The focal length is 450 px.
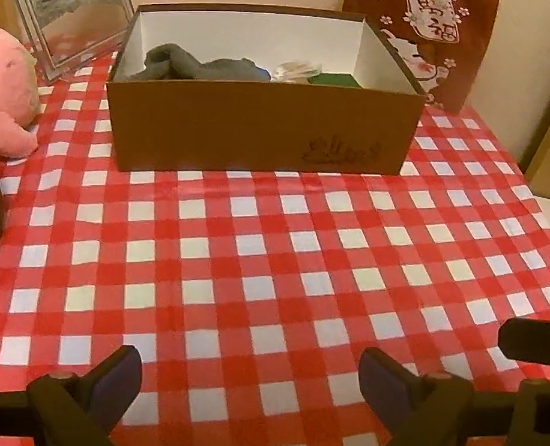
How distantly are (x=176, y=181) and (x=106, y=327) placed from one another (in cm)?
19.4

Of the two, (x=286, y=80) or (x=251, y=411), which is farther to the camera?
(x=286, y=80)

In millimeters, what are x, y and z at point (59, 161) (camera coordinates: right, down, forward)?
(-258, -77, 493)

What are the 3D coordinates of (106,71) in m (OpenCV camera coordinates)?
(-0.268, -0.249, 0.657)

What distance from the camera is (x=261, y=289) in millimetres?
408

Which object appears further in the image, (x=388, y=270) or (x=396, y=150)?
(x=396, y=150)

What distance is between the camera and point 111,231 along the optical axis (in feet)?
1.428

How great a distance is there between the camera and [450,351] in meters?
0.377

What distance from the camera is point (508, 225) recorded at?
510mm

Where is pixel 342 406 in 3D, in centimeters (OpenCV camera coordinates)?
(5.5, 14.5, 33.2)

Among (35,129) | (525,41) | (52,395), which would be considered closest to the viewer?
(52,395)

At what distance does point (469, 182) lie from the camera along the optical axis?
0.558m

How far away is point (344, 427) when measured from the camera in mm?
319

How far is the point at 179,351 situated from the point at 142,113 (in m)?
0.245

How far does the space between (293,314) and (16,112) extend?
404mm

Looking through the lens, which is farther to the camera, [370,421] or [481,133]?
[481,133]

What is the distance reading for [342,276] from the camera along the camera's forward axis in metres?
0.428

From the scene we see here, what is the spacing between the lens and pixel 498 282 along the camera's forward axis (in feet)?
1.450

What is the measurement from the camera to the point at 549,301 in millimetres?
427

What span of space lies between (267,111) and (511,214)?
338mm

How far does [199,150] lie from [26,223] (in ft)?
0.679

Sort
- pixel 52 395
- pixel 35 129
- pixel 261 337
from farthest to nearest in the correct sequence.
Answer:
pixel 35 129, pixel 261 337, pixel 52 395

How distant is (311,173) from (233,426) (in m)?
0.312
